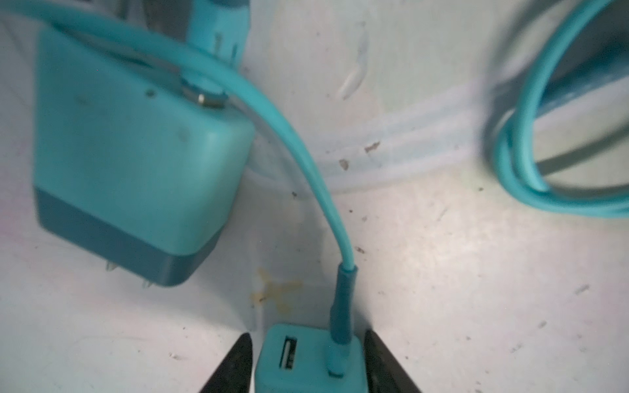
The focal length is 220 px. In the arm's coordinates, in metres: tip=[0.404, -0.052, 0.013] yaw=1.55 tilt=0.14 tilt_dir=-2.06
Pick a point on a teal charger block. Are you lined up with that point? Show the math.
Teal charger block: at (291, 370)
Where the gripper would land: (305, 333)
Offset right in the image ≈ -0.001 m
Offset up in the image ≈ 0.009 m, ignoring height (the point only appears below the landing spot because of the viewpoint)
Image right, in the arm's axes = (cos(yaw), sin(yaw)) = (cos(1.55), sin(1.55)) = (0.021, 1.000)
Image up, in the arm's axes = (-sin(yaw), cos(yaw)) = (-1.000, 0.021)
Move = offset right · image right + offset up · image up = -0.001 · (0.021, 1.000) + 0.009 · (-1.000, 0.021) = (-0.009, -0.001) m
Goal = tip + move = (0.404, -0.052) + (-0.009, -0.001) = (0.395, -0.053) m
Distance to move = √((-0.009)² + (-0.001)²) = 0.009 m
Lined up (within 0.02 m)? 0.009 < 0.02, so yes
